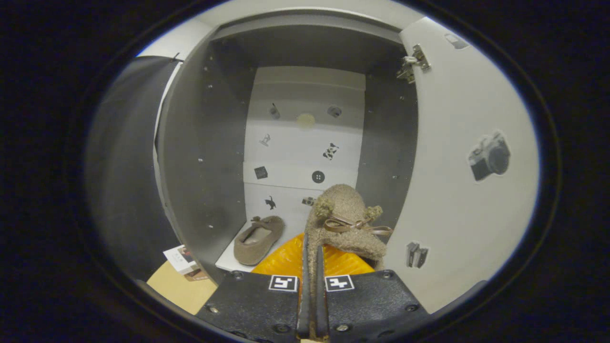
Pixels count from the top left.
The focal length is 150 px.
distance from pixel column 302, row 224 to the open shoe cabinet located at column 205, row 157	36.2cm.
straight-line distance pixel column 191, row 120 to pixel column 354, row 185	43.6cm.
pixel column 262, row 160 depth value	42.0cm.
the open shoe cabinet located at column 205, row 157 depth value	24.1cm.
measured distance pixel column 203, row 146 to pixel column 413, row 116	36.5cm.
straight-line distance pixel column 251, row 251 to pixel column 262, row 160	27.6cm.
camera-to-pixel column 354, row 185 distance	43.4cm.
